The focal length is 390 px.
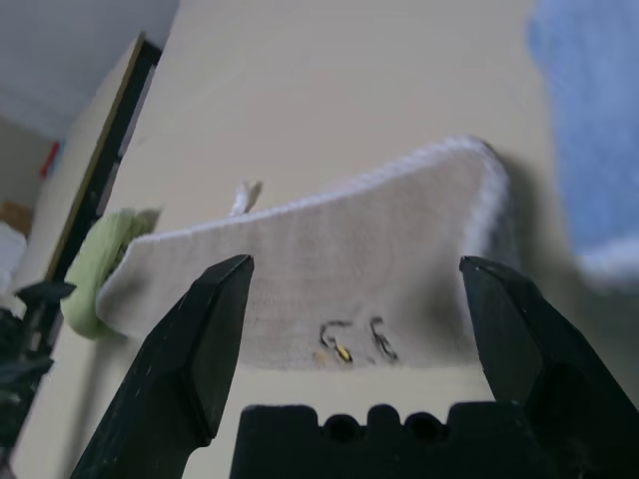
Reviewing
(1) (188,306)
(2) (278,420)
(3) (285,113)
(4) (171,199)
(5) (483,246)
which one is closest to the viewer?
(2) (278,420)

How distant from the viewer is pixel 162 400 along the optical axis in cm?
7.5

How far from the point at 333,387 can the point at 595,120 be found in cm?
16.5

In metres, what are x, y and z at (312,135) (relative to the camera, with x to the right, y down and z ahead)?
(-0.004, -0.085, 0.316)

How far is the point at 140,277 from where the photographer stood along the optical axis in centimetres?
44.8

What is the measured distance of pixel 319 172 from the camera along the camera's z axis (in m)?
0.288

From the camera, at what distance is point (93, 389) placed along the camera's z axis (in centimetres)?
45.6

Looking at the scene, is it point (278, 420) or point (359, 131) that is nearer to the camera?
point (278, 420)

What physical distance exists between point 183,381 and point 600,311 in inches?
5.45

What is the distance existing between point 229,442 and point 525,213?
0.221 metres

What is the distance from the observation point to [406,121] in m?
0.242

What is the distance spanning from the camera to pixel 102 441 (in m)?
0.063

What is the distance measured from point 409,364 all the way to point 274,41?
1.338 feet

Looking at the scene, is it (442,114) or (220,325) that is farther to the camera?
(442,114)

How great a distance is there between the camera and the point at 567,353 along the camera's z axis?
0.077 meters

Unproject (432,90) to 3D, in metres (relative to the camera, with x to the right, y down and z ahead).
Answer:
(0.070, -0.091, 0.236)

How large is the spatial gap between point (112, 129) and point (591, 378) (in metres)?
1.333

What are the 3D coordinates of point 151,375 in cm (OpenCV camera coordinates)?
(-3.2, 2.6, 7.5)

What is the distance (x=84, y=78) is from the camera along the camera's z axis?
1.634m

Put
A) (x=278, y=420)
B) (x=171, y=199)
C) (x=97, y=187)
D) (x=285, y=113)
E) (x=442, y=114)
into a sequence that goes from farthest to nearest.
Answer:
(x=97, y=187), (x=171, y=199), (x=285, y=113), (x=442, y=114), (x=278, y=420)

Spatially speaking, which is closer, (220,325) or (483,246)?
(220,325)

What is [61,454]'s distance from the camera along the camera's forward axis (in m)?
0.450

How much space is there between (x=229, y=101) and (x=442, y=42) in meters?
0.312
